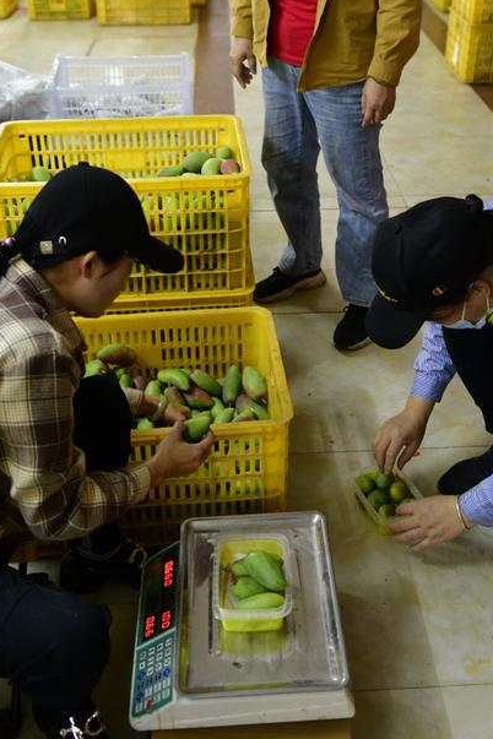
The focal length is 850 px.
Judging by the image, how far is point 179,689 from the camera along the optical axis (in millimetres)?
1667

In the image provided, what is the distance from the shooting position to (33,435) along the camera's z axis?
4.86ft

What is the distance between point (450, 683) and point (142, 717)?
73 centimetres

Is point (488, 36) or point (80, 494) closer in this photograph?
point (80, 494)

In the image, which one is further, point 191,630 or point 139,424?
point 139,424

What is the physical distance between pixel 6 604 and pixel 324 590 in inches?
26.0

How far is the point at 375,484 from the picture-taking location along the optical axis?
2325mm

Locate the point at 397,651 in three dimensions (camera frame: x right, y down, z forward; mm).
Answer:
(357, 657, 2052)

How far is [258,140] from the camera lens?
476 cm

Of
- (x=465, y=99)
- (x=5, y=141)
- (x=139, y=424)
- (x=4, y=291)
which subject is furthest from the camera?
(x=465, y=99)

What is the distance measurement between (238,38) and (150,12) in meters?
4.32

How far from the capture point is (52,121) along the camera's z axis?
9.32 ft

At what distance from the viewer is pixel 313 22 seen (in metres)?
2.54

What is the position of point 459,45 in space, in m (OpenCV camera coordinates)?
(1.43, -2.17, 5.46)

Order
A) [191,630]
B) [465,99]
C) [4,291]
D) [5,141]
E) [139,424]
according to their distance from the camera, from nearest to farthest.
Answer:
1. [4,291]
2. [191,630]
3. [139,424]
4. [5,141]
5. [465,99]

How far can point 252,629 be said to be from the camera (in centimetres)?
178

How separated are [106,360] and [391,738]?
120 centimetres

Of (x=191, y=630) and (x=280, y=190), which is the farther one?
(x=280, y=190)

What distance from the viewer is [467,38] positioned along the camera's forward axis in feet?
17.3

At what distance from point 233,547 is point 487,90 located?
170 inches

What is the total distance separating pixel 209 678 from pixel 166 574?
29 centimetres

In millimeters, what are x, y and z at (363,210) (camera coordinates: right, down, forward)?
(394, -537, 2796)

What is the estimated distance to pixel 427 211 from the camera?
1.55m
